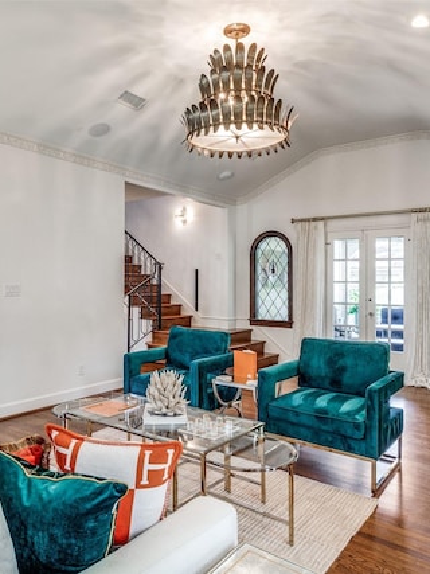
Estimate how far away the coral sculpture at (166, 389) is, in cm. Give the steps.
Endpoints: (166, 368), (166, 416)
Real span ≈ 30.6 cm
Span in the image = 416 - 368 = 48 px
Focal length ≈ 450 px
Depth = focal length * real span / span in the image = 450 * 30.6 / 48 = 286.9 cm
